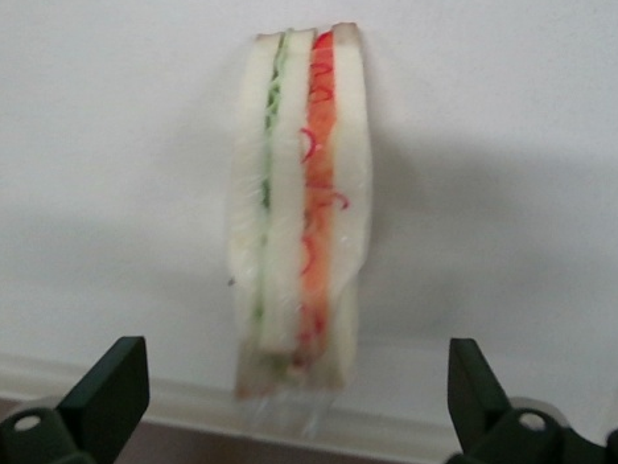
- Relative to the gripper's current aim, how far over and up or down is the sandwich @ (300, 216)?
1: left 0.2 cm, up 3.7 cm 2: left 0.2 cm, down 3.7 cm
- 1
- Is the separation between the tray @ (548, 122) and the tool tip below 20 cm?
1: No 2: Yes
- 2
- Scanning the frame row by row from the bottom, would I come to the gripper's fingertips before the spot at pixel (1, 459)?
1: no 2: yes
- 1
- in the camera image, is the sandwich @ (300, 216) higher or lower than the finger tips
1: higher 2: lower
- 1
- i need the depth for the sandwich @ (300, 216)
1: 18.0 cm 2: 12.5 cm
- 1
